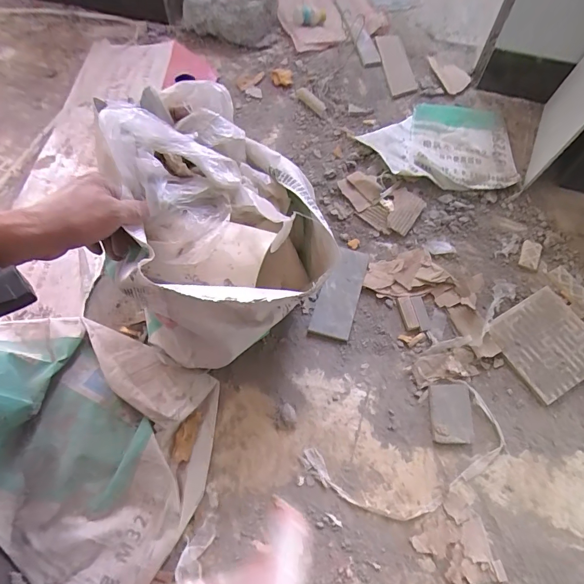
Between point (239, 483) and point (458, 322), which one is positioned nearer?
point (239, 483)

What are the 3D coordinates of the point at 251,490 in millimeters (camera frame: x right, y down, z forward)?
(-55, 272, 548)

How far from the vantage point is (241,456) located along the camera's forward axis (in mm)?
563

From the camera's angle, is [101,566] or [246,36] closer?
[101,566]

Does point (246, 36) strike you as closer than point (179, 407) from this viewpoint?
No

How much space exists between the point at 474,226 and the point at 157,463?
63.2 cm

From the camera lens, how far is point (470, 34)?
0.874 m

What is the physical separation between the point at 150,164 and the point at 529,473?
623mm

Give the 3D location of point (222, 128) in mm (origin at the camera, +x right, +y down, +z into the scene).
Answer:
(-88, -207, 509)

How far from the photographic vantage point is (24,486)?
1.732 ft

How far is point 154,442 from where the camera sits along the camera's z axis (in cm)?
55.9

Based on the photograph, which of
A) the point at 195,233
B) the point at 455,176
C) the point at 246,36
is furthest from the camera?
the point at 246,36

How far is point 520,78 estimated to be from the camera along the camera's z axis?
75.9 centimetres

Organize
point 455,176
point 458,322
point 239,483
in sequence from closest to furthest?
1. point 239,483
2. point 458,322
3. point 455,176

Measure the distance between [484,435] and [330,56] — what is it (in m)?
0.783

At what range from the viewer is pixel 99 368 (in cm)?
59.9

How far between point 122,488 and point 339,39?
918 millimetres

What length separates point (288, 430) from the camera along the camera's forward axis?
0.578m

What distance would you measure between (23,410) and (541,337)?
0.739 metres

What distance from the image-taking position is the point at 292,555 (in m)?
0.508

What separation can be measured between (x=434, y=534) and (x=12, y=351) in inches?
24.53

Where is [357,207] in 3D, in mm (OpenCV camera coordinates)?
(118, -154, 727)

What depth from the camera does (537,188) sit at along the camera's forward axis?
0.728 meters
